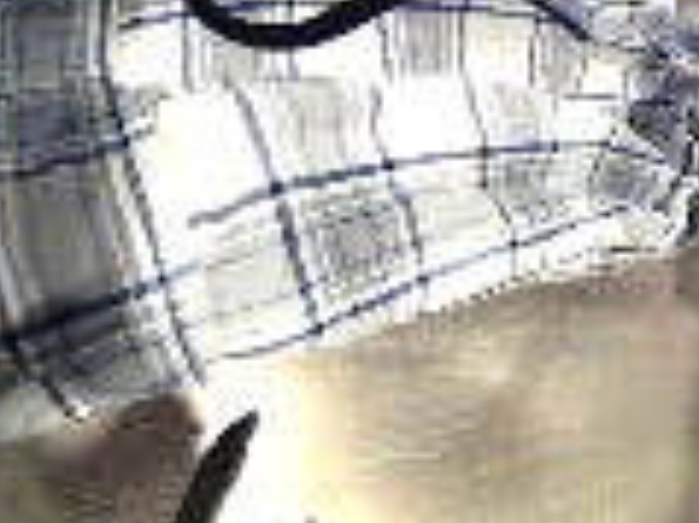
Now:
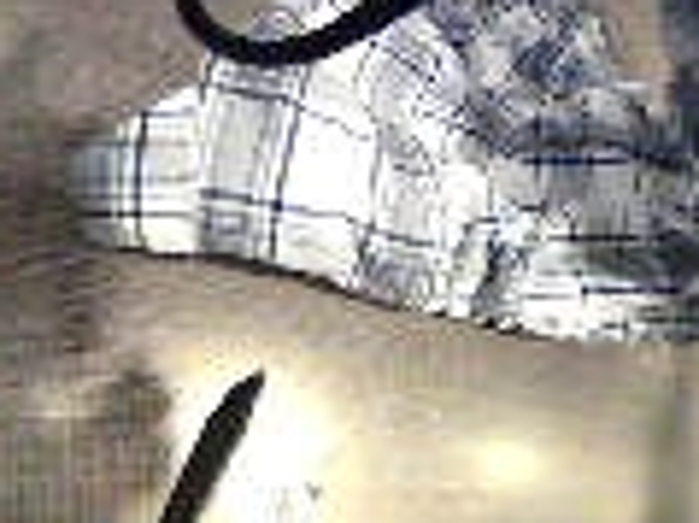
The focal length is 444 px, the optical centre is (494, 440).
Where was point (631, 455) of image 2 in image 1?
[595, 476]
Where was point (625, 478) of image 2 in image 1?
[590, 511]
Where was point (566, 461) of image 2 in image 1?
out of view
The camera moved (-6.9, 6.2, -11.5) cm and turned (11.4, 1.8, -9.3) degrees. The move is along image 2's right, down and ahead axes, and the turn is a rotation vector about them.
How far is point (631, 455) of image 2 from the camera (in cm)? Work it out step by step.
Match in image 1: (595, 476)
Lens distortion: small
Corrected for the turn = (595, 476) rotated by (-11.4, -1.8, 9.3) degrees = (570, 582)
Disparity in y = 582 - 455 = 127 px
Pixels from centre = 582 - 440 = 142 px
Depth = (focal length · move down - pixels from centre · move ahead) / disparity = (444 · 6.2 - 142 · (-11.5)) / 127 = (2752.8 - (-1633)) / 127 = 4385.8 / 127 = 34.5 cm
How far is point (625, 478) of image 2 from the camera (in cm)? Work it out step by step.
Match in image 1: (590, 511)
Lens distortion: small
Corrected for the turn = (590, 511) rotated by (-11.4, -1.8, 9.3) degrees = (560, 619)
Disparity in y = 619 - 478 = 141 px
Pixels from centre = 619 - 440 = 179 px
Depth = (focal length · move down - pixels from centre · move ahead) / disparity = (444 · 6.2 - 179 · (-11.5)) / 141 = (2752.8 - (-2058.5)) / 141 = 4811.3 / 141 = 34.1 cm
